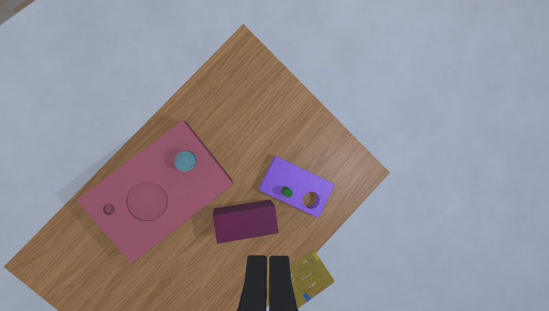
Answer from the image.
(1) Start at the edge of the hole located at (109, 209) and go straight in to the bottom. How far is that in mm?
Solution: 7
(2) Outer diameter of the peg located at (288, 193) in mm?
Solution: 11
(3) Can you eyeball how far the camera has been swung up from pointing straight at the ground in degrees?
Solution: 8
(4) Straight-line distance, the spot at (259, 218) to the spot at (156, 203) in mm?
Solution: 119
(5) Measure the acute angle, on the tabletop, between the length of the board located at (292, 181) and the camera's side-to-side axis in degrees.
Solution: 26
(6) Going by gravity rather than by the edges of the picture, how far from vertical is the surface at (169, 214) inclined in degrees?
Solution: 89
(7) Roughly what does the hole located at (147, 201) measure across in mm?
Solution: 45
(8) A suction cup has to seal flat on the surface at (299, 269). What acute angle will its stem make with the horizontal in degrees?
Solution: 90
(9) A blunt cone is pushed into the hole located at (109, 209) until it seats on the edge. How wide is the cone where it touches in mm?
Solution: 13
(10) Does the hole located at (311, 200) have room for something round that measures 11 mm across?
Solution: Yes
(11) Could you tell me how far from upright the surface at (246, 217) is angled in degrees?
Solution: 90
